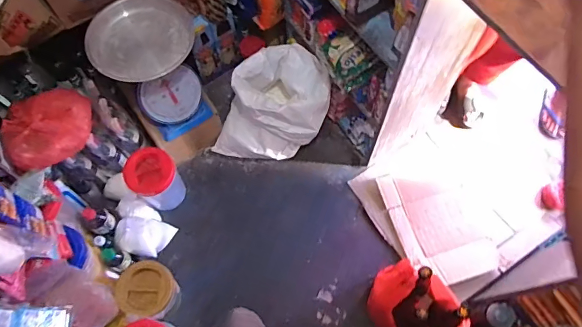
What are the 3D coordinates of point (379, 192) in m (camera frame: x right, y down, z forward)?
(0.326, 0.106, 1.544)

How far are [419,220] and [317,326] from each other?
0.514 m

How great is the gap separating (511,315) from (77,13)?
5.176 feet

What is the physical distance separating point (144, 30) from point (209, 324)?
3.157ft

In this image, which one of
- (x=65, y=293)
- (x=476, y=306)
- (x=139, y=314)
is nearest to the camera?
(x=65, y=293)

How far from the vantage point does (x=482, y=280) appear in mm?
1385

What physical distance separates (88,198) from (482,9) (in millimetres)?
1330

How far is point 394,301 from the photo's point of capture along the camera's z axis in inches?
46.54

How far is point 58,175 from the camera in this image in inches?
53.31

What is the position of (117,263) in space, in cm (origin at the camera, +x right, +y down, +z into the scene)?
(-54.0, 31.3, 131.1)

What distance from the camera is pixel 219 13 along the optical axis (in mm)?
1472

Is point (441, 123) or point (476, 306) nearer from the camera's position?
point (476, 306)

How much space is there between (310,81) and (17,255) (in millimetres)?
990

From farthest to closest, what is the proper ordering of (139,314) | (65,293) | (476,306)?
1. (476,306)
2. (139,314)
3. (65,293)

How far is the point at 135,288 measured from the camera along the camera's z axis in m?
1.211

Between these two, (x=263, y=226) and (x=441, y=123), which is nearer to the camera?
(x=263, y=226)

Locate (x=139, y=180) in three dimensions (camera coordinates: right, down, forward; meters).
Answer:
(-0.490, 0.056, 1.357)

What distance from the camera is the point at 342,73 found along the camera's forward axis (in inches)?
48.06

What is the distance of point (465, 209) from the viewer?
1507 millimetres

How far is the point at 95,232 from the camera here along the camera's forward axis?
132.2 centimetres

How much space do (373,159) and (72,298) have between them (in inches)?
41.92

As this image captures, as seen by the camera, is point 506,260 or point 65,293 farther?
point 506,260

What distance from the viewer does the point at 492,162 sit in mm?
1594
